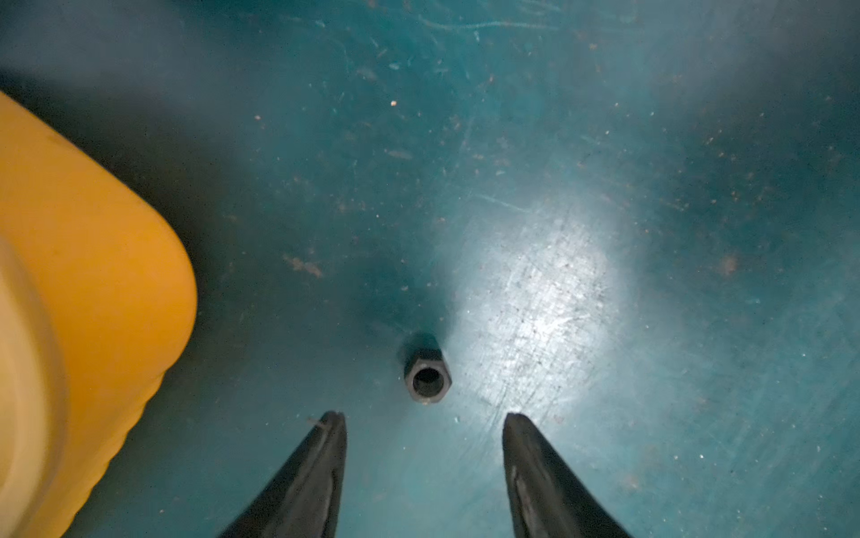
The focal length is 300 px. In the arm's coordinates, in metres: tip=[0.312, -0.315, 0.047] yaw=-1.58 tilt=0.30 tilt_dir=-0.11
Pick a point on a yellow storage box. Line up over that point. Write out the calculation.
Yellow storage box: pixel (92, 280)
Spot straight below the gripper: (423, 378)
Error right in the image ≈ -0.085 m
Error up in the image ≈ 0.048 m
Image right, in the arm's axes = (cos(yaw), sin(yaw)) = (cos(-1.58), sin(-1.58)) = (-0.009, -1.000)
Image up, in the arm's axes = (-sin(yaw), cos(yaw)) = (1.000, -0.009)
Move = error right × image right + error up × image up = -0.085 × (-0.009, -1.000) + 0.048 × (1.000, -0.009) = (0.049, 0.085) m
Target = tip + move = (0.312, -0.315) + (0.049, 0.085) = (0.361, -0.230) m
Length of the move = √(0.049² + 0.085²) = 0.098 m
Already lined up (within 0.02 m)? 0.098 ≥ 0.02, so no
